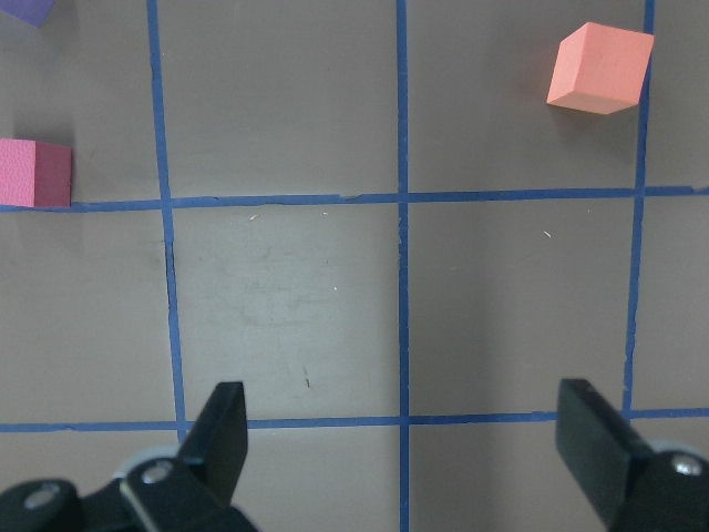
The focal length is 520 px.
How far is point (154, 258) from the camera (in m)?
0.531
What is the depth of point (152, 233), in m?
0.528
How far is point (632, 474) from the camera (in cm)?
10.6
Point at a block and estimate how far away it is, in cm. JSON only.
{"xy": [602, 60], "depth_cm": 45.0}
